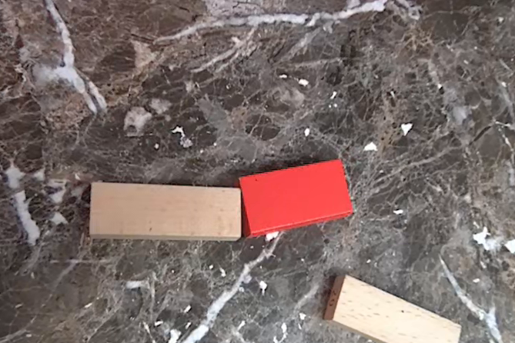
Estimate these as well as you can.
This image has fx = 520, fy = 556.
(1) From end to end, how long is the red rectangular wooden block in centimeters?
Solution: 6.2 centimetres.
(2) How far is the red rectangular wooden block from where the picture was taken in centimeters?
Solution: 28.0 centimetres.
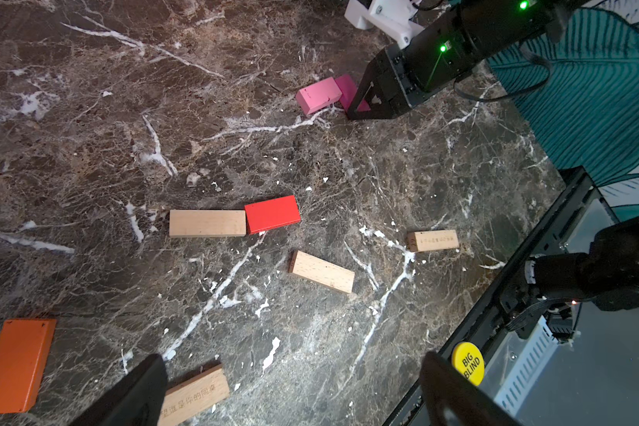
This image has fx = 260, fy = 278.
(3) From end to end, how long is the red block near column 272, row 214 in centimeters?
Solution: 6.0 centimetres.
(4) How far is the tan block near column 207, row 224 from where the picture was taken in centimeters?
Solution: 26.7 centimetres.
